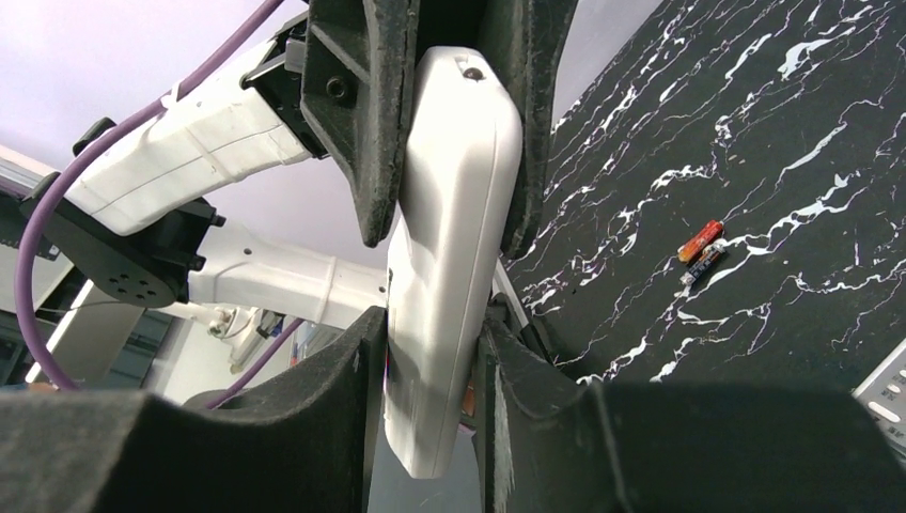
- Along the approach direction, how far must the gripper still advance to reach the orange-green battery seen at 712,230?
[A] 0.187 m
[B] 0.291 m
[C] 0.452 m
[D] 0.702 m
- A
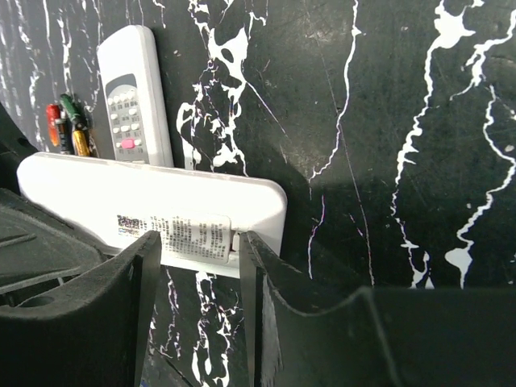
- Along the approach direction, how far must the gripper still advance to reach the white remote control seen at 126,52?
[A] 0.117 m
[B] 0.062 m
- A
